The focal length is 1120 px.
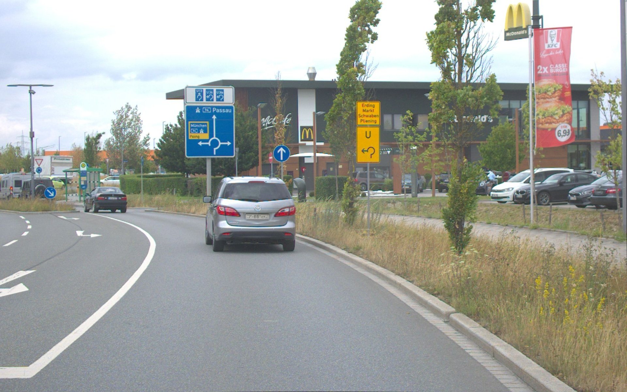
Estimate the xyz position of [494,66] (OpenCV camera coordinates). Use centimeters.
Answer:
(312, -212, 1903)

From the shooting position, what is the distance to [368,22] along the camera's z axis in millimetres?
29372

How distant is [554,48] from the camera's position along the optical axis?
3740 centimetres

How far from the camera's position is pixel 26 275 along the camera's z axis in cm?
1740

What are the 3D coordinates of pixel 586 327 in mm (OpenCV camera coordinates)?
(2375, 1160, 9670)

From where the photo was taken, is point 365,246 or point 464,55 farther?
point 365,246

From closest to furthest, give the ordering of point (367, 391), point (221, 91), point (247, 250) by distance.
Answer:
point (367, 391)
point (247, 250)
point (221, 91)

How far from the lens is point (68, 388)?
8031 millimetres

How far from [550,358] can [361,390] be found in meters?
1.68

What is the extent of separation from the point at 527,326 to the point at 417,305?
354 centimetres

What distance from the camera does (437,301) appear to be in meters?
13.0

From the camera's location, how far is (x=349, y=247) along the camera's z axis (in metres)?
23.1

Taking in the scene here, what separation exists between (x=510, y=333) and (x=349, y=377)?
2150mm

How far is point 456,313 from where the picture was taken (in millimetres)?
11897

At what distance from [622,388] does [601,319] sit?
2.53m

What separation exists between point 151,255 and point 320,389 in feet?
47.2

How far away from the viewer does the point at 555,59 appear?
37409 millimetres

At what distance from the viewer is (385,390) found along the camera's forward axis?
7967mm

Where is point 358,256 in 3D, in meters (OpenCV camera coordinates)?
(0.88, 1.21, 21.02)

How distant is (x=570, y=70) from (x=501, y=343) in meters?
28.8

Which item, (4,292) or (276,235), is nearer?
(4,292)

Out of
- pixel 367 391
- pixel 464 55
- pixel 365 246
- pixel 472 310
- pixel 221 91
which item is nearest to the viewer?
pixel 367 391

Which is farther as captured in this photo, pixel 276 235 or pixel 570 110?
pixel 570 110
